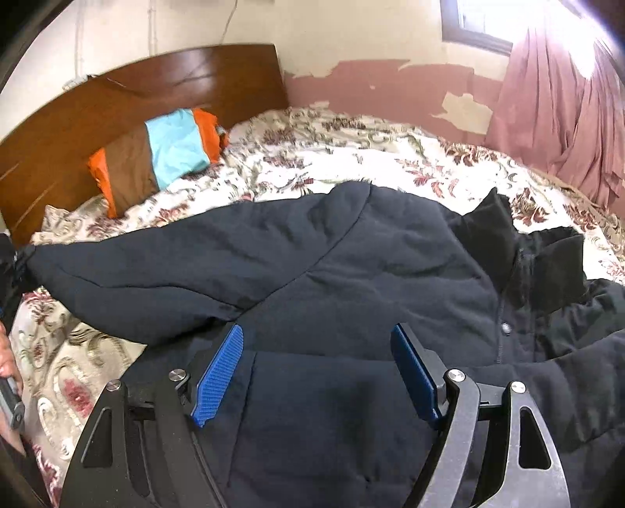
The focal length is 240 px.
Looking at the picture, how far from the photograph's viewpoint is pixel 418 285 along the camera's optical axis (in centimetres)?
18.4

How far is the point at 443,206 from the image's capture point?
9.86 inches

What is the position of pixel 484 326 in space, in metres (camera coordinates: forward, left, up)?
(0.170, -0.154, -0.055)

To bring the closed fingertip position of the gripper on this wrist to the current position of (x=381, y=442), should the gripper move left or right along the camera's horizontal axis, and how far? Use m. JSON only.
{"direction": "right", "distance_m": 0.036}

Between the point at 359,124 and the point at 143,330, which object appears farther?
the point at 359,124

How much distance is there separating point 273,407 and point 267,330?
2.03 inches

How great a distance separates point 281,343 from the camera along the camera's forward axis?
14.7cm

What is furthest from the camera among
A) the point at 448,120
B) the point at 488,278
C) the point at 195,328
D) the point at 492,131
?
the point at 448,120

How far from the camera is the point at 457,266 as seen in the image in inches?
7.84

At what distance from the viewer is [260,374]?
0.438 feet

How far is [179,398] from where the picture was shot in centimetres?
5.9

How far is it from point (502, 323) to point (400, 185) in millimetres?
242

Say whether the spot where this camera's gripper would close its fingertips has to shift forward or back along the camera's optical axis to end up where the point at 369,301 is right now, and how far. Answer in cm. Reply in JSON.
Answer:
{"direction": "forward", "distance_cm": 4.0}

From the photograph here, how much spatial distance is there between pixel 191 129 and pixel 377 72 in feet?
2.729

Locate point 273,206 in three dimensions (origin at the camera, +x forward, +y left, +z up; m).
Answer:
(0.227, 0.039, 0.057)

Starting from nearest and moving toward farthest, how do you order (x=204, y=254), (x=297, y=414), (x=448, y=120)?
(x=297, y=414), (x=204, y=254), (x=448, y=120)

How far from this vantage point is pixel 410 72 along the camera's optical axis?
713 mm

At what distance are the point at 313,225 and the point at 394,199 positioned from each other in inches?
3.77

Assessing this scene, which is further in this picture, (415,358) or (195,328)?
(195,328)

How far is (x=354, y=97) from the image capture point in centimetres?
95.0

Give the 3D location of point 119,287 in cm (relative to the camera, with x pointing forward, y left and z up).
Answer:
(13.7, 14.7, -1.7)

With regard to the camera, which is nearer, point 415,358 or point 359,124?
point 415,358

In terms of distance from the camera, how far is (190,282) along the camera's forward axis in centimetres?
15.3

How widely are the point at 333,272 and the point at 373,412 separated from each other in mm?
105

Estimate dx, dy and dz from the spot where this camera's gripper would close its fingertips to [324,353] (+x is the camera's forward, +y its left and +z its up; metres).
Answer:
(0.017, -0.006, -0.020)

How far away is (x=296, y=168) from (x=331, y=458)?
0.628m

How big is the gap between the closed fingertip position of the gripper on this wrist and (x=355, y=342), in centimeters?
3.7
